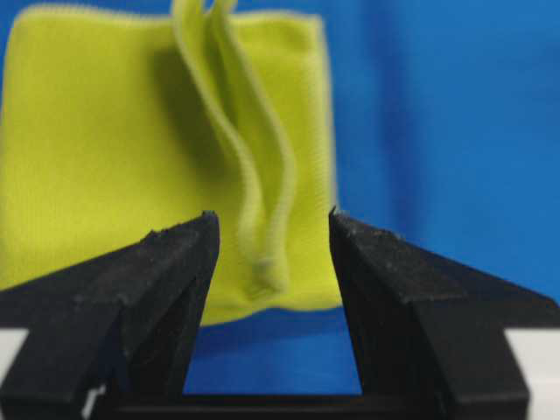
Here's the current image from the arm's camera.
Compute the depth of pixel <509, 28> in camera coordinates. Roughly 29.0 cm.
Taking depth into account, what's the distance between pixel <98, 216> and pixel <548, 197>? Roughly 21.1 cm.
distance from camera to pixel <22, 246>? Roughly 24.3 cm.
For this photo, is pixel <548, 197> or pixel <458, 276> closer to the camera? Pixel <458, 276>.
